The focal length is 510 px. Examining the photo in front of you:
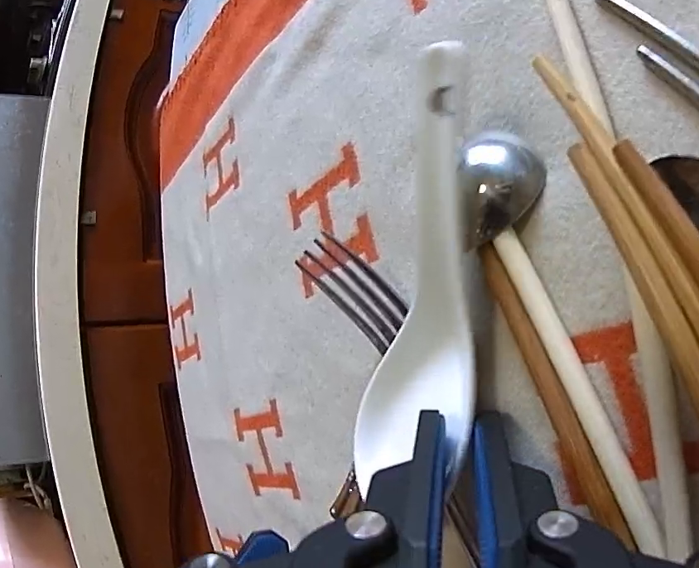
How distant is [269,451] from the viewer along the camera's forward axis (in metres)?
0.225

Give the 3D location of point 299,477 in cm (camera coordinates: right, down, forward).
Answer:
(-2.4, 8.1, 20.4)

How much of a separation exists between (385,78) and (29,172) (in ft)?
1.406

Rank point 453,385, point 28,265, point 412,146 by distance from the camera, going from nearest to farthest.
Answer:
point 453,385
point 412,146
point 28,265

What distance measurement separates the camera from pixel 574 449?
0.100 metres

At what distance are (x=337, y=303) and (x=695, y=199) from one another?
0.396 feet

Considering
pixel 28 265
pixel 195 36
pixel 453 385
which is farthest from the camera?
pixel 28 265

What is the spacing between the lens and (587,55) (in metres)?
0.100

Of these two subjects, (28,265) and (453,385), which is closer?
(453,385)

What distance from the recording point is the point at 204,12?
0.346 meters

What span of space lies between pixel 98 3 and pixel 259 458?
0.489 meters

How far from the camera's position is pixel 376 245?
16.1cm

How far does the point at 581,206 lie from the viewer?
0.340 ft

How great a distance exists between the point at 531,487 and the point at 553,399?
0.076 feet

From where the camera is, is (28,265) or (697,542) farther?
(28,265)

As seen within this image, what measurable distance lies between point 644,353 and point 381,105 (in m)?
0.114

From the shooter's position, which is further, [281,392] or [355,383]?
[281,392]

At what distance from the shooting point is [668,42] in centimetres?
8.2

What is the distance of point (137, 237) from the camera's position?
1.444ft

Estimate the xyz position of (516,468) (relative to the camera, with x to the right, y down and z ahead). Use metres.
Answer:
(0.033, 0.039, 0.096)

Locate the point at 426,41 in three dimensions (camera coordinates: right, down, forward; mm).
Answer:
(21, -75, 144)

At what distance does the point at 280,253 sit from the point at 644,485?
0.533 feet

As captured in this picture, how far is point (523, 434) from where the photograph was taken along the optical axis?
0.379ft
